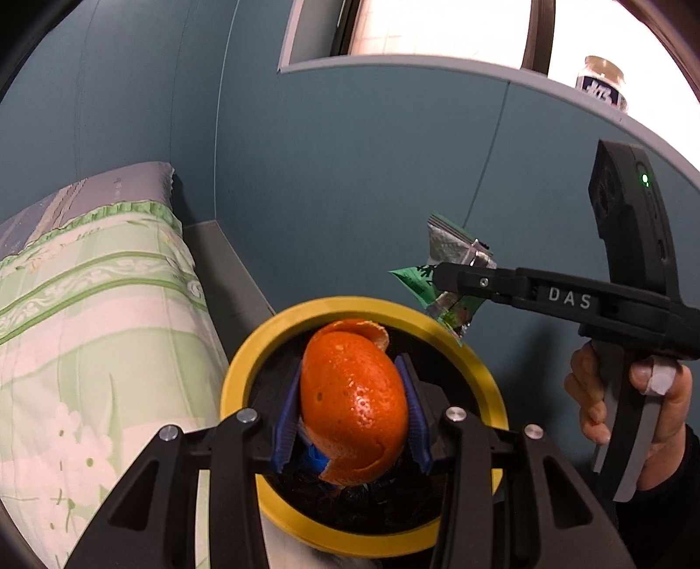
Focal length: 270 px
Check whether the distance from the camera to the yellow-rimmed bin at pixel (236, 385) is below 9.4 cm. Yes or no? no
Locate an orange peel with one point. (354, 407)
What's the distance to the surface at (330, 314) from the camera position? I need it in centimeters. 30.0 cm
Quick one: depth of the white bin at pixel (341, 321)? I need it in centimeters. no white bin visible
